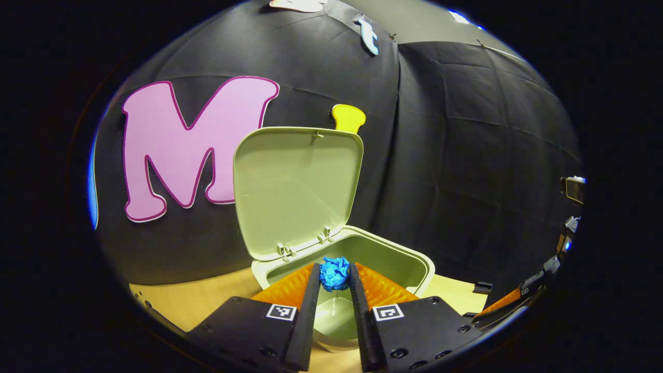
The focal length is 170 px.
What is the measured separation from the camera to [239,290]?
0.332 m

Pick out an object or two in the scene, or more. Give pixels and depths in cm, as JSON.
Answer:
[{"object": "garbage bin", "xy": [414, 259], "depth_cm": 21.6}, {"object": "crumpled paper", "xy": [334, 273], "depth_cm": 12.7}]

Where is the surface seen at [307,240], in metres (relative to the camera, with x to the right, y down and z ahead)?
(-0.040, 0.088, 0.247)

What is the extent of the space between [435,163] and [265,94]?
774 millimetres

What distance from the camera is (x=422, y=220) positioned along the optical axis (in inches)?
30.56

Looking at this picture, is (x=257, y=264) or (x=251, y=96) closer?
(x=257, y=264)

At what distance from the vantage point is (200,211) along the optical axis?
0.837ft

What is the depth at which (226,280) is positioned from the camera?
0.335 metres

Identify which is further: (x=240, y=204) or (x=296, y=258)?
(x=296, y=258)

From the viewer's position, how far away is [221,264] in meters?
0.326

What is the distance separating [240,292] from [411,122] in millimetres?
1022

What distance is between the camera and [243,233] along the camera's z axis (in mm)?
163

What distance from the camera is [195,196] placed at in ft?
0.786

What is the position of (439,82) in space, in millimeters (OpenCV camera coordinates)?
(569, -657, 555)

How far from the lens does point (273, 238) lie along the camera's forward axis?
0.655 feet

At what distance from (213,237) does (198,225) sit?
5.3 centimetres

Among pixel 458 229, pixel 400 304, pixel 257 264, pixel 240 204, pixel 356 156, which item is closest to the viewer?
pixel 400 304

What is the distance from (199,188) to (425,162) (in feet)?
2.835
